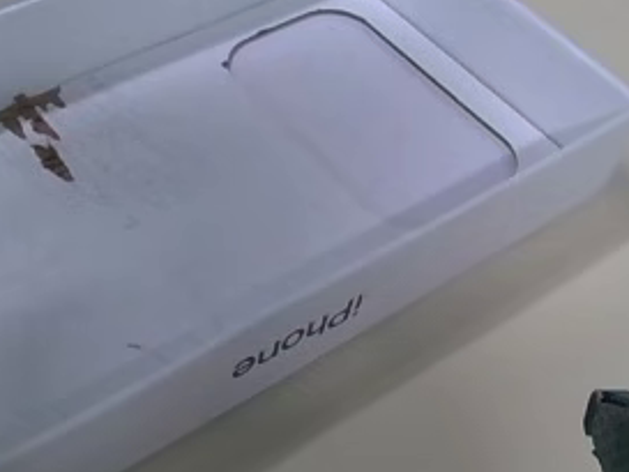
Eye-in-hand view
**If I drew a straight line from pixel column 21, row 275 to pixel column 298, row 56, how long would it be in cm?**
10.3

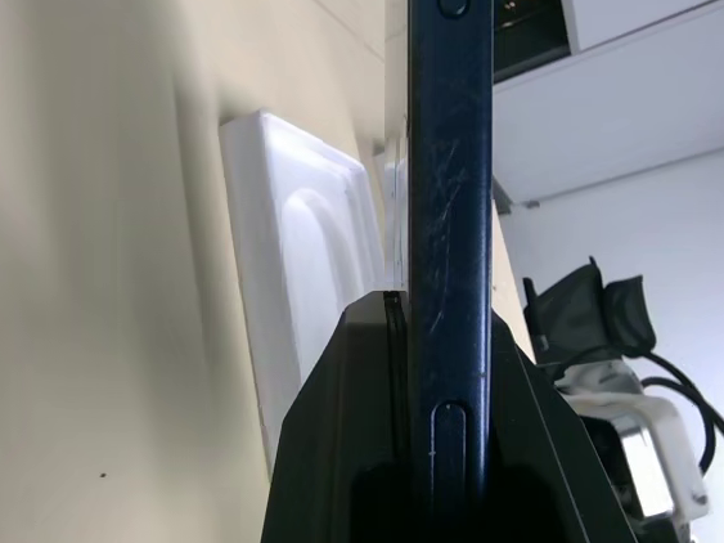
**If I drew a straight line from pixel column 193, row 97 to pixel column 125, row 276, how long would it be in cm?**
8.7

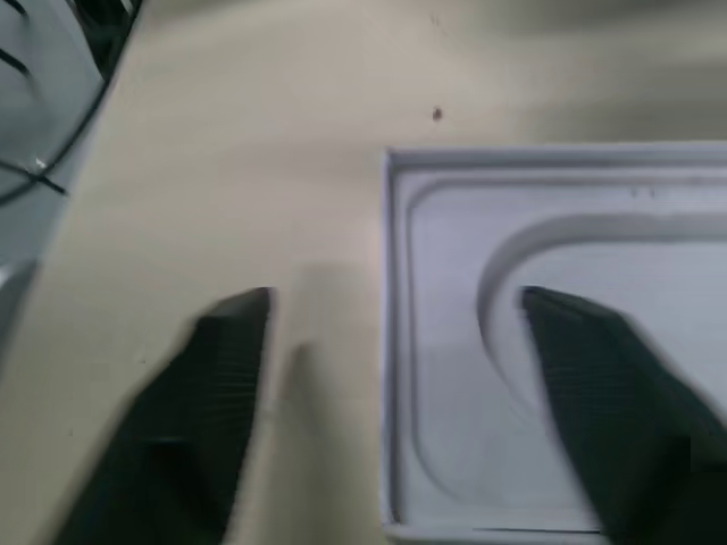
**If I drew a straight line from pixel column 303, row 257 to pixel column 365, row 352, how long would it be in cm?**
3.4

